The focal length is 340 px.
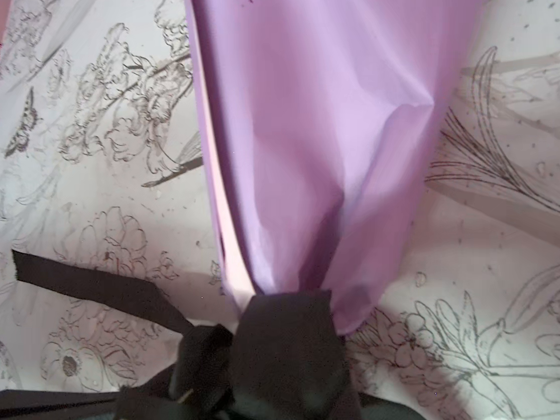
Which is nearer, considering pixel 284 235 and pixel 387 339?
pixel 284 235

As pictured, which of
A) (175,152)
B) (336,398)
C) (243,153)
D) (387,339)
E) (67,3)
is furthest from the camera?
(67,3)

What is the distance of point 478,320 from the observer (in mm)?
143

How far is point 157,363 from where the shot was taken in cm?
26.1

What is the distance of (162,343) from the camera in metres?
0.259

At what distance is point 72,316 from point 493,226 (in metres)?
0.342

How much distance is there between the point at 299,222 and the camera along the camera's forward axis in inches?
5.27

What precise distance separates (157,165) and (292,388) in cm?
24.1

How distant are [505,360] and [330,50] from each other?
0.451 ft

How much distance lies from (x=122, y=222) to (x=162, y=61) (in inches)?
5.23

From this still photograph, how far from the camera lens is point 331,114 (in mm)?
132

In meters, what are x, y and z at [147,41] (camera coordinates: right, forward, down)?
(-0.119, 0.314, -0.145)

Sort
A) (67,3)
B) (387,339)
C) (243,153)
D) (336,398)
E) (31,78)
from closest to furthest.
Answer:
(336,398) < (243,153) < (387,339) < (67,3) < (31,78)

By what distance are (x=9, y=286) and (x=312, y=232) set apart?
413 mm

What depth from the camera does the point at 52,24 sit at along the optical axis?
44.1cm

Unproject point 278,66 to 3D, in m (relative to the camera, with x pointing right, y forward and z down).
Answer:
(0.000, 0.124, -0.051)

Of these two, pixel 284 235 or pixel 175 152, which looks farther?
pixel 175 152

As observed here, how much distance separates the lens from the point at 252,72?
122 mm

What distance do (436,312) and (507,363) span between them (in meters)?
0.032

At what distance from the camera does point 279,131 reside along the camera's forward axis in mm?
128

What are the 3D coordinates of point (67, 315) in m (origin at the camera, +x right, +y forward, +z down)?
(-0.186, 0.338, 0.084)

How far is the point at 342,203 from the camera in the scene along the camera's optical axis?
14.2cm

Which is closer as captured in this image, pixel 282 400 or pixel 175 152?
pixel 282 400
